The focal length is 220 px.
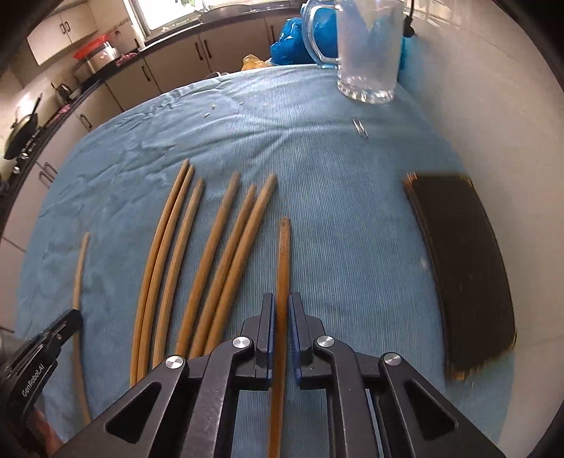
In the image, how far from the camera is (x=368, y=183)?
157 mm

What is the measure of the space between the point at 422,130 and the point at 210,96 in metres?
0.285

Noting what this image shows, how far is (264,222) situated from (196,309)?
0.250 ft

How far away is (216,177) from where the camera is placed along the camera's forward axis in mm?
177

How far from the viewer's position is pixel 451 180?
0.139 metres

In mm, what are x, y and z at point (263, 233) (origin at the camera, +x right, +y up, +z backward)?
(-10, 6, -149)

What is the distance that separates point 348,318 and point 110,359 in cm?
19.0

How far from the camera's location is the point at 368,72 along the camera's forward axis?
180mm

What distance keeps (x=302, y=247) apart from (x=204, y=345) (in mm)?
90

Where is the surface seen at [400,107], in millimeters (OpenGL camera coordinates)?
(154, 171, -200)

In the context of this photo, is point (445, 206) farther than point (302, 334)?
Yes

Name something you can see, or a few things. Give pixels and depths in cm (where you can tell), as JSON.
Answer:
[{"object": "clear glass mug", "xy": [367, 49]}, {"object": "dark flat mat", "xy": [465, 268]}, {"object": "small metal clip", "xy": [360, 129], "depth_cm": 18.5}]

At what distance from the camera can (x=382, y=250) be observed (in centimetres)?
13.4

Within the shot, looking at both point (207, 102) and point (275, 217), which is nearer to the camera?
point (275, 217)

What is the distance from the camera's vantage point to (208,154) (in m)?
0.192

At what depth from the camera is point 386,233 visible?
0.455 ft

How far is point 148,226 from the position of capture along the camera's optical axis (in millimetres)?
166

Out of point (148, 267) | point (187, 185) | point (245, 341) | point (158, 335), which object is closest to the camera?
point (245, 341)
